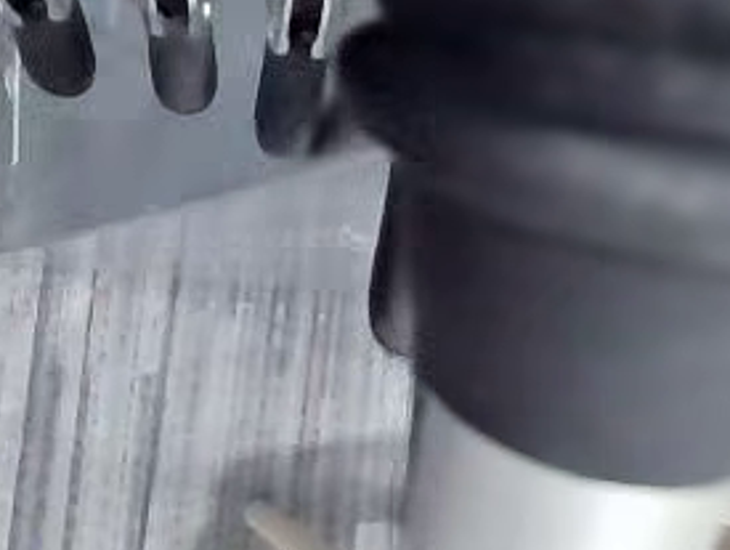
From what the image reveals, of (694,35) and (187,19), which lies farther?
(187,19)

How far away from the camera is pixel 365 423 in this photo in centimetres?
71.6

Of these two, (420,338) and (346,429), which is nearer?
(420,338)

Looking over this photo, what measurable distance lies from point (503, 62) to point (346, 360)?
0.653 m

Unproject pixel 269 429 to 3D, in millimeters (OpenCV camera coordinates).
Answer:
(-82, 127, 666)

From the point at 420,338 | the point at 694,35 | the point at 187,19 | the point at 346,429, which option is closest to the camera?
the point at 694,35

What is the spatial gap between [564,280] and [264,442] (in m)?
0.623

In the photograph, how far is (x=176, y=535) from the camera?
0.626m

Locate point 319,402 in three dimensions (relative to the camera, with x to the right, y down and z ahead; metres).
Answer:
(-0.041, 0.108, 0.691)

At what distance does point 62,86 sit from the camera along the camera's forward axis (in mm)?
160

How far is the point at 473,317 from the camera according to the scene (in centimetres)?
7.1

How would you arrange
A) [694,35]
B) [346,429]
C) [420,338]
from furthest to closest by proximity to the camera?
[346,429] > [420,338] > [694,35]

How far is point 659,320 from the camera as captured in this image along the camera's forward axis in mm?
67

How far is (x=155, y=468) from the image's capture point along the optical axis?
616mm

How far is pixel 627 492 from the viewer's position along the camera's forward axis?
0.078 meters

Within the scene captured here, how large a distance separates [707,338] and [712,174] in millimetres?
16

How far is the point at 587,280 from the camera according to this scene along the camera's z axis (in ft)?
0.213

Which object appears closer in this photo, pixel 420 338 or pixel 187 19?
pixel 420 338

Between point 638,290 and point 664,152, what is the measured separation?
0.040ft

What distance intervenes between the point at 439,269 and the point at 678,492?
0.032 metres

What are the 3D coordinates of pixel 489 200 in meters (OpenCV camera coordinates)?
(0.009, -0.006, 0.063)

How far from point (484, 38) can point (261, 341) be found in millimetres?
615

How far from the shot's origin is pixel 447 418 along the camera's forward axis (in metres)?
0.080
